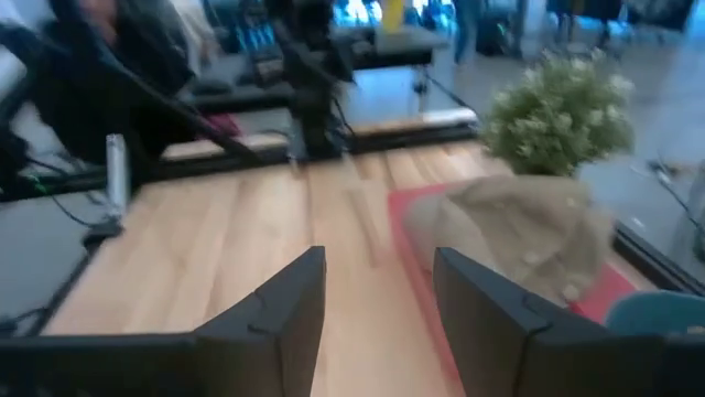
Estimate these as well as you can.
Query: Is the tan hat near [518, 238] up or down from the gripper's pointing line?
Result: down
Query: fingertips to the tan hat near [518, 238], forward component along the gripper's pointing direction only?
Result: ~23.3 cm
